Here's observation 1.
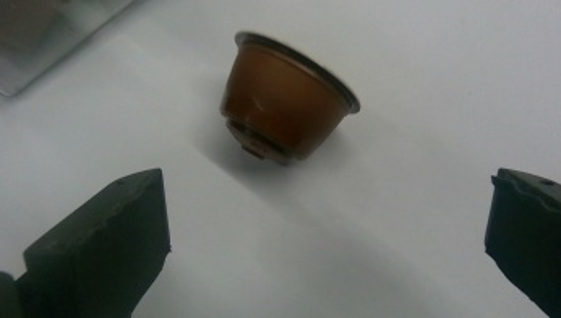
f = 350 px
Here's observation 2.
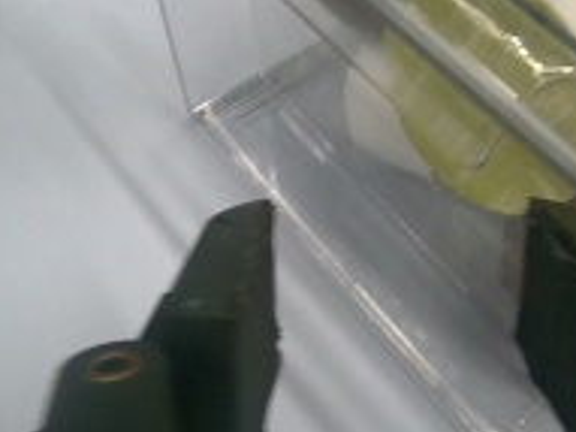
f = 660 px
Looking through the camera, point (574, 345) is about 8.1 centimeters away.
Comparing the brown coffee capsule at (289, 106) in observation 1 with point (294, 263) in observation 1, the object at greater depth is point (294, 263) in observation 1.
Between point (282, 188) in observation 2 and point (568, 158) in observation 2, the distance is 13.7 centimeters.
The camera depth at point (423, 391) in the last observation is 17.6 centimeters.
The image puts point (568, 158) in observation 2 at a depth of 7.7 centimeters.
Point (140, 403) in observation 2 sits 6.6 centimeters from the camera.
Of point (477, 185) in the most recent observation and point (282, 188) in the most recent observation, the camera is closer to point (477, 185) in the most recent observation.
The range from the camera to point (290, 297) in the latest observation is 19.2 centimeters.
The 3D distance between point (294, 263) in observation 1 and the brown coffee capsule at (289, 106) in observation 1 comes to 6.2 centimeters.
